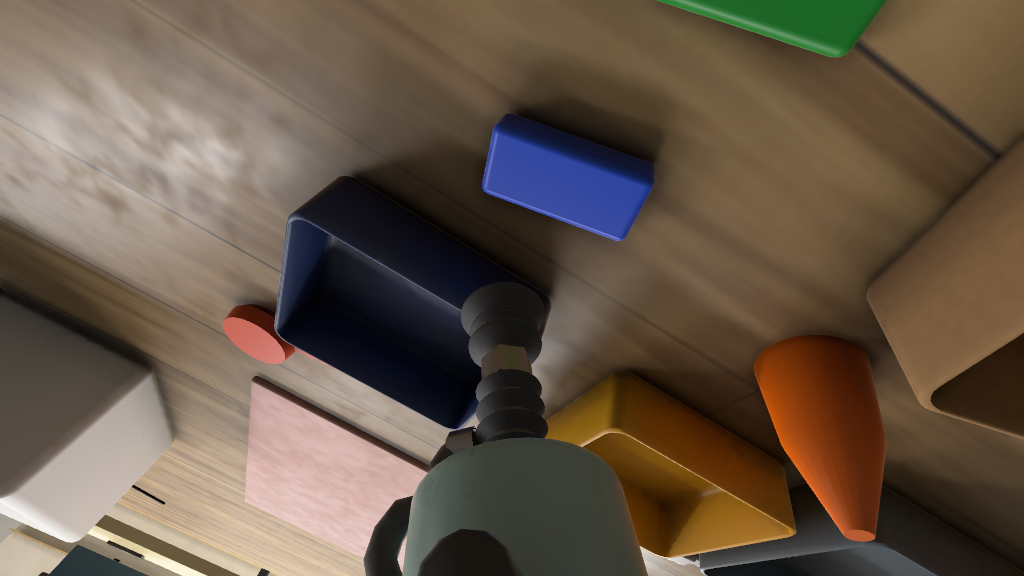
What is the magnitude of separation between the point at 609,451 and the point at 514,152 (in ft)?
0.835

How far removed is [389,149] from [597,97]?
0.105m

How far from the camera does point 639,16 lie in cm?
14.7

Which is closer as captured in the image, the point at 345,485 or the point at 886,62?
the point at 886,62

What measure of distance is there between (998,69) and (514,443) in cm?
18.8

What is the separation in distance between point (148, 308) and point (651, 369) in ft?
1.506

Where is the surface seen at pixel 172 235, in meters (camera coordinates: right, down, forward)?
(-0.253, -0.039, 0.312)

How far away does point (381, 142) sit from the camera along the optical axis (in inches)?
8.24

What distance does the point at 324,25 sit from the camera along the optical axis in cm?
17.9

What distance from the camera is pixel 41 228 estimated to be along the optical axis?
359 millimetres

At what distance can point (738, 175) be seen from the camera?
172 mm

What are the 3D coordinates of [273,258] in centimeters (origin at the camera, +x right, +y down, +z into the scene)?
(-16.9, -2.1, 29.5)

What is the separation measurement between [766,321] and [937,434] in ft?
0.405

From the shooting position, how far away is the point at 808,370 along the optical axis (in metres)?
0.201

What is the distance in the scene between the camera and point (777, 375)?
0.694ft

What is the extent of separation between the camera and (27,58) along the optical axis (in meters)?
0.239

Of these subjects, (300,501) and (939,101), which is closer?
(939,101)

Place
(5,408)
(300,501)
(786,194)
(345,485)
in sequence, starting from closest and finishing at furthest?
(786,194)
(5,408)
(345,485)
(300,501)

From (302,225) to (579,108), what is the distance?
0.481 ft

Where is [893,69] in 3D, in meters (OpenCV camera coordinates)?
(0.125, -0.072, 0.137)

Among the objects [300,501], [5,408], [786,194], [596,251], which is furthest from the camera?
[300,501]

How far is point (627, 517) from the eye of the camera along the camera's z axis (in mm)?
68

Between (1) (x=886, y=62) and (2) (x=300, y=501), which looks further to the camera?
(2) (x=300, y=501)
